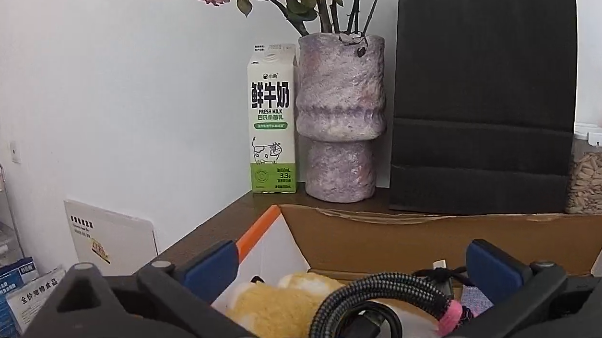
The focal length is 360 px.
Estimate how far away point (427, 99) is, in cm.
47.3
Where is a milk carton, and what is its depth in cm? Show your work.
Pixel: (272, 65)
Endpoints: (271, 44), (272, 192)
Apparent size = sqrt((272 - 271)**2 + (192 - 44)**2) = 148 px
Physical size ~ 23.6 cm
Depth = focal length * physical size / apparent size = 360 * 23.6 / 148 = 57.4 cm
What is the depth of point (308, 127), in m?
0.507
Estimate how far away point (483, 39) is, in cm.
44.5
